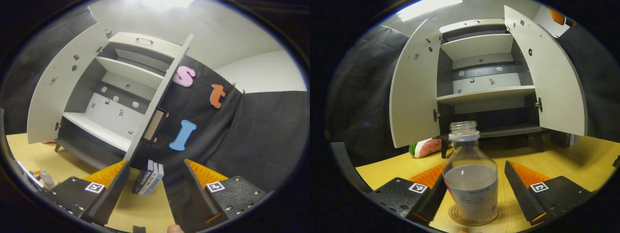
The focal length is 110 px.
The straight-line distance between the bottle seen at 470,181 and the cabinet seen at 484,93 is 15.5 in.
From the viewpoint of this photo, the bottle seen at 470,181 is 3.4 in away.
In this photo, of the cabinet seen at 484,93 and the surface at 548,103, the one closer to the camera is the surface at 548,103.
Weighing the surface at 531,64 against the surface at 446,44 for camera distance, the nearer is the surface at 531,64.
